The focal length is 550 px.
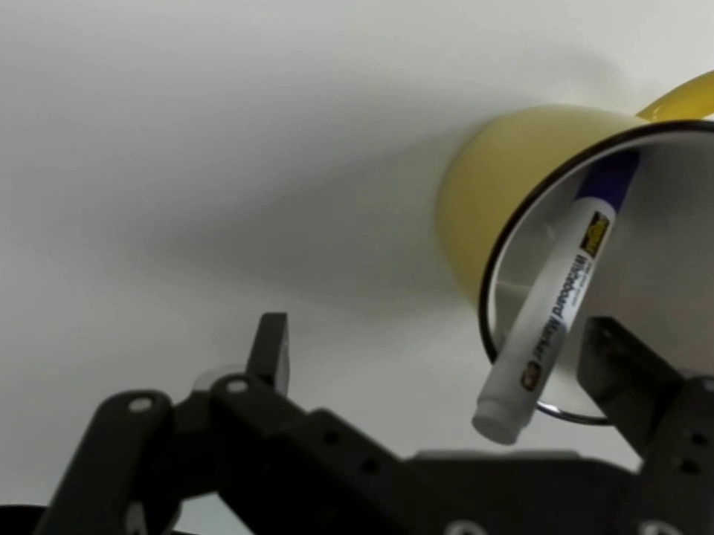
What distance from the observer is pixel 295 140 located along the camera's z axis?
22.1 centimetres

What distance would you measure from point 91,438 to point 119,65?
15.6cm

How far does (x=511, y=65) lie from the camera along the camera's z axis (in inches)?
8.55

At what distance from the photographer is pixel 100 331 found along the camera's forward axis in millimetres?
249

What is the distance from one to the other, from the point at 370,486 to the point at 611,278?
0.150m

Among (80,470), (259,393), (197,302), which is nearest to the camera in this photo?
(80,470)

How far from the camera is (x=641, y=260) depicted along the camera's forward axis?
0.631ft

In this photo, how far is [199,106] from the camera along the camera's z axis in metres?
0.212

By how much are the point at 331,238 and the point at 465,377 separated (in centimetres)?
10.3

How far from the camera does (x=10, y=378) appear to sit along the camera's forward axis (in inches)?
10.04

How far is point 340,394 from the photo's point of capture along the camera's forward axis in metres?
0.277

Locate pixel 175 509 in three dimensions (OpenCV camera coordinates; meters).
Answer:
(-0.037, 0.050, 0.111)

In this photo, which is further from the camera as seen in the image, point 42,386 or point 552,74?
point 42,386

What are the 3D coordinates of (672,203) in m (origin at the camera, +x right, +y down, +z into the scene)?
(0.103, -0.021, 0.182)

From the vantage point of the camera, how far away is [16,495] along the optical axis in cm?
28.5

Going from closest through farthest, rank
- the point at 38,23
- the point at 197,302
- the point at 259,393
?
the point at 259,393 → the point at 38,23 → the point at 197,302

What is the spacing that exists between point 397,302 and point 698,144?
13.6 centimetres

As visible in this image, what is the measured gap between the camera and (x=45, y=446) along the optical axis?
274 mm

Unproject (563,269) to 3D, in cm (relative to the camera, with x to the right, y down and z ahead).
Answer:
(6.1, 0.1, 16.4)

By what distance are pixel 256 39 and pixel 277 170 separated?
0.051 meters

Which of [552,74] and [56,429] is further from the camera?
[56,429]

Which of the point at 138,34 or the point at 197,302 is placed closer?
the point at 138,34

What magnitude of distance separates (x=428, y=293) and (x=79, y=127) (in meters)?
0.165
